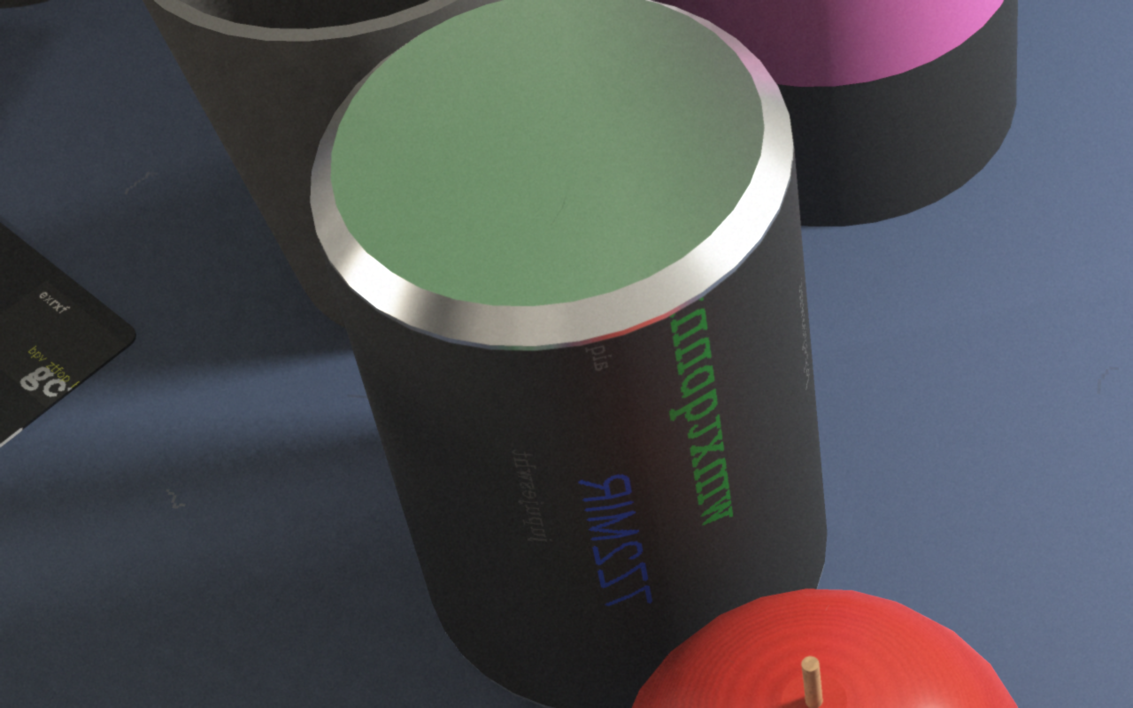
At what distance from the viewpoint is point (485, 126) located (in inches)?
14.51

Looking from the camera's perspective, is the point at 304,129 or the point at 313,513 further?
the point at 313,513

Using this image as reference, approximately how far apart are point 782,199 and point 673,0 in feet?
0.393

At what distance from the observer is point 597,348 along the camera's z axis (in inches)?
13.62

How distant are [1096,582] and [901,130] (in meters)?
0.099

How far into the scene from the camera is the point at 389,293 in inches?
13.86

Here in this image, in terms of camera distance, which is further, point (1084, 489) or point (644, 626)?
point (1084, 489)

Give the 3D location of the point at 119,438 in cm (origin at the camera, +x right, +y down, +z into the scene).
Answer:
(-8.9, 1.7, 48.3)

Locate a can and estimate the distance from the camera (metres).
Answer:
(581, 331), 0.344 metres

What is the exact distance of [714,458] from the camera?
14.79 inches

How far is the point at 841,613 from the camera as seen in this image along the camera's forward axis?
366 mm

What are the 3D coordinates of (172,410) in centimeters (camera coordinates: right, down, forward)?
(-7.9, 1.1, 48.6)

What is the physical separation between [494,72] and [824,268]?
0.429ft

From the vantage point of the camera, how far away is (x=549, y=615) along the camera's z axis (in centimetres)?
40.0

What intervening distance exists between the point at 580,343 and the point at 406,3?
173mm

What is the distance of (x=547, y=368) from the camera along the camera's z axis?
34.9 cm

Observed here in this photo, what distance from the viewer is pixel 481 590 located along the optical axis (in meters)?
0.404

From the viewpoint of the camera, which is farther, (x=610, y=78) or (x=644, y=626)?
(x=644, y=626)
